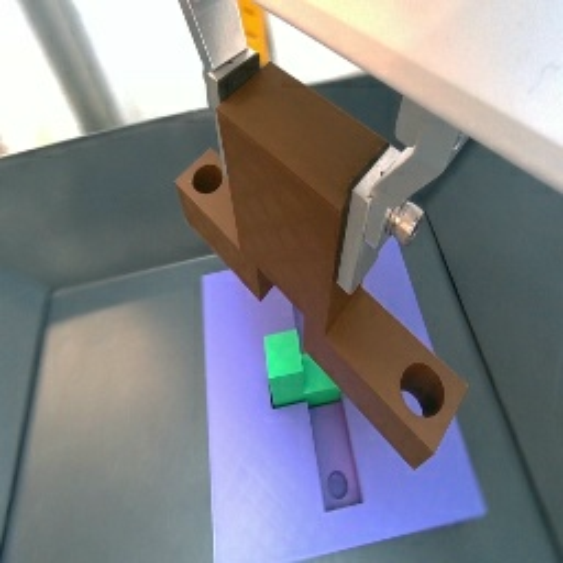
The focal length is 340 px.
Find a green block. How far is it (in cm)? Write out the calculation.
Location: (286, 379)
Endpoints: (266, 371), (301, 365)
Apparent size = √((301 - 266)² + (371 - 365)²) = 36 px
True size ≈ 3.0 cm
Distance from the camera = focal length × true size / apparent size = 340 × 3.0 / 36 = 28.3 cm
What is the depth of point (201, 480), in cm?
36.2
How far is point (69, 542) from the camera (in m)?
0.347
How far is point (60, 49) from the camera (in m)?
0.366
